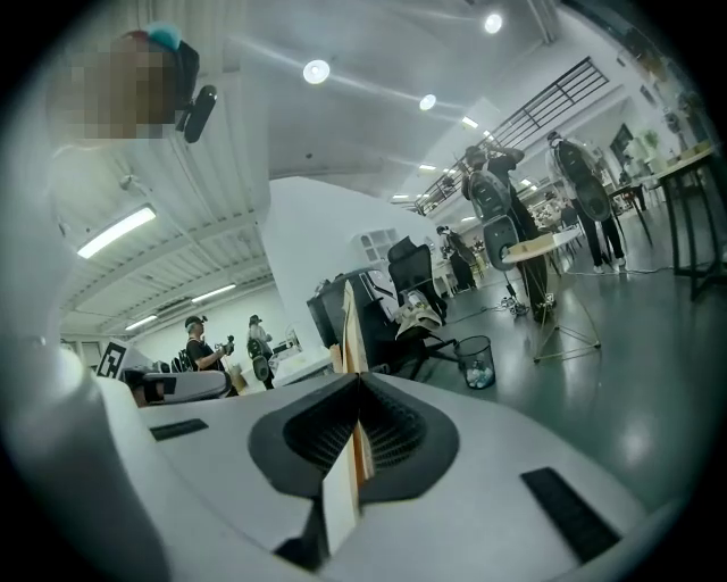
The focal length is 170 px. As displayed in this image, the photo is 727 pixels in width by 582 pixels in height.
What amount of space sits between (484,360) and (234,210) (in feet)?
10.884

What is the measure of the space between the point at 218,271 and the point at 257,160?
336.0cm

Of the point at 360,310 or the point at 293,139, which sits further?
the point at 293,139

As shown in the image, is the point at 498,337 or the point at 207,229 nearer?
the point at 498,337

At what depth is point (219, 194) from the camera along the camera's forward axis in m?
1.667

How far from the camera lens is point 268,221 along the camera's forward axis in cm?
201.9

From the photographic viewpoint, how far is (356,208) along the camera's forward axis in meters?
3.485

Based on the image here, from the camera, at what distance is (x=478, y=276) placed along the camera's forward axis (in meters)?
4.069

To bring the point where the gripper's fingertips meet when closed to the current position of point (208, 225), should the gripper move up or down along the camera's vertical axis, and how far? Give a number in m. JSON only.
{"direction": "up", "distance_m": 1.019}

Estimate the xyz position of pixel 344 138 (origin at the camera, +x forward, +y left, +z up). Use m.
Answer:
(4.365, 0.534, 4.742)

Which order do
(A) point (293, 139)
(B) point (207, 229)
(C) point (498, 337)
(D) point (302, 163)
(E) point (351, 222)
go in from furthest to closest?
(D) point (302, 163), (A) point (293, 139), (E) point (351, 222), (B) point (207, 229), (C) point (498, 337)

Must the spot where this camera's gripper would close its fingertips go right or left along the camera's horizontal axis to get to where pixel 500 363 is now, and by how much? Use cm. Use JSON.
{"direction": "right", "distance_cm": 100.1}

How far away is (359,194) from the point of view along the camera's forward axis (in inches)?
145.16

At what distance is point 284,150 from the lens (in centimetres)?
410.5

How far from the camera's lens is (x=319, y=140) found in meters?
4.201

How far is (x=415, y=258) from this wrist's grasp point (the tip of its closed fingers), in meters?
1.548

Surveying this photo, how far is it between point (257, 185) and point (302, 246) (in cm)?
119.6

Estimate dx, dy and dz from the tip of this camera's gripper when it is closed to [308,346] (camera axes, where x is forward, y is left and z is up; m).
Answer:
(1.733, 0.595, -0.595)

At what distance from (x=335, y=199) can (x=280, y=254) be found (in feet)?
6.562

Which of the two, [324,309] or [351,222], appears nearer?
[324,309]

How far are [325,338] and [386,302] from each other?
835 millimetres

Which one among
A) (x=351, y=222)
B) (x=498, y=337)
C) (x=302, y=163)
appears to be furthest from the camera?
(x=302, y=163)

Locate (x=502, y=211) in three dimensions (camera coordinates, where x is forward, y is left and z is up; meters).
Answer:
(1.117, -1.167, 0.637)

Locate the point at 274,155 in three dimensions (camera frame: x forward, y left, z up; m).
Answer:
(4.099, 2.653, 4.061)

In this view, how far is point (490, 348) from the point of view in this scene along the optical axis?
845mm

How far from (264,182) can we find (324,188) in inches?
78.76

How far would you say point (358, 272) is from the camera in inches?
68.45
